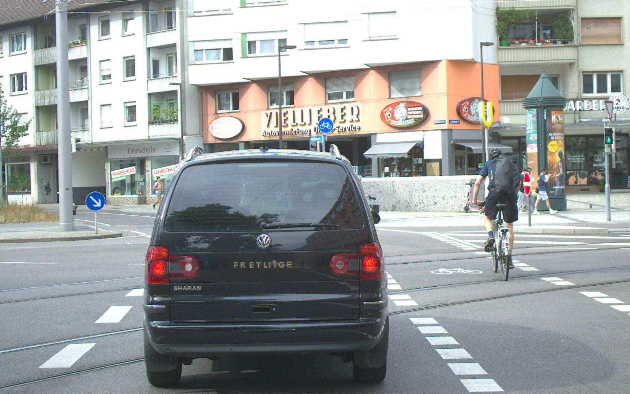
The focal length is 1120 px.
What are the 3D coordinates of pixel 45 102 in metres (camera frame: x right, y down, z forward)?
(-18.38, -6.17, 77.30)

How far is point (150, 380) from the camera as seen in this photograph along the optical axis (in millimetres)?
7552

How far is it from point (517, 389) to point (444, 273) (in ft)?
29.6

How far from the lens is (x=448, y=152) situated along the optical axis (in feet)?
181

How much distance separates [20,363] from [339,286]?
3523 millimetres

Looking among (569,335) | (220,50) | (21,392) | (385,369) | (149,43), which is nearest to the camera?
(385,369)

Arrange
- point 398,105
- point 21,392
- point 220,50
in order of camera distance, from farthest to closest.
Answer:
point 220,50
point 398,105
point 21,392

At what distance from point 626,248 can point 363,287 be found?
16.1 metres

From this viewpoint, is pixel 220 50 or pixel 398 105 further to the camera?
pixel 220 50

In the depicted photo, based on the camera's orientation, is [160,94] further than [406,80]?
Yes

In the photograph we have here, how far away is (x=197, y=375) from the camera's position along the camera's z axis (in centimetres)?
787

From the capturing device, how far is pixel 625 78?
5891 centimetres

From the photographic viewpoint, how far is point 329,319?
7.20 metres

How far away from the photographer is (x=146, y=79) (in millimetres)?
69499

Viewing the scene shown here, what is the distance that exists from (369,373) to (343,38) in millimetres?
51585

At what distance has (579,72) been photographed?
58596 millimetres

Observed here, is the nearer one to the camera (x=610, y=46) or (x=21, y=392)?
(x=21, y=392)

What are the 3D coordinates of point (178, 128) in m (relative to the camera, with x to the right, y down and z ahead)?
(-8.05, -3.82, 67.40)

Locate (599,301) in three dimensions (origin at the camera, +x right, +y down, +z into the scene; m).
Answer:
(3.40, 1.28, 13.33)

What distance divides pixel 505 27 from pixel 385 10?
668 cm

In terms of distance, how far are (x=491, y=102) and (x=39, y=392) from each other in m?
49.8

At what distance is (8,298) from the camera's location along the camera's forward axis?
15148 millimetres

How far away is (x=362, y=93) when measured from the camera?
59687mm
